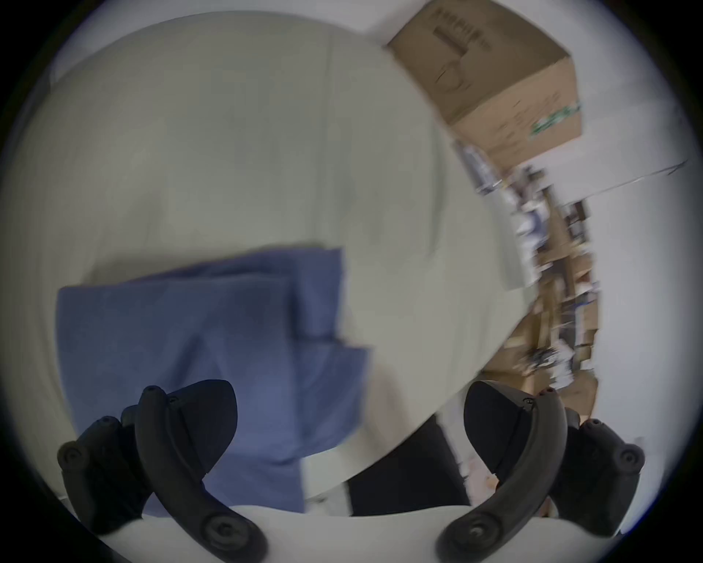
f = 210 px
For the spot at pixel x=364, y=145 and the spot at pixel x=315, y=226, whose distance to the camera is larger?
Answer:
the spot at pixel x=364, y=145
For the spot at pixel x=314, y=394 and the spot at pixel x=477, y=131, whose distance to the camera is larger?
Answer:
the spot at pixel x=477, y=131
For the spot at pixel x=499, y=243 and the spot at pixel x=235, y=269, whose distance to the camera is larger?
Answer:
the spot at pixel x=499, y=243
Is the spot at pixel x=271, y=401 more distant from the camera than 200mm? True or false?
Answer:
false
Distance between the spot at pixel x=314, y=394 and the spot at pixel x=499, y=243 please
Answer:
566mm
How far is the spot at pixel x=364, y=145 from the spot at pixel x=315, y=226?
Answer:
156mm
Distance from the spot at pixel x=271, y=401 to the spot at pixel x=235, y=269?
Answer:
107mm
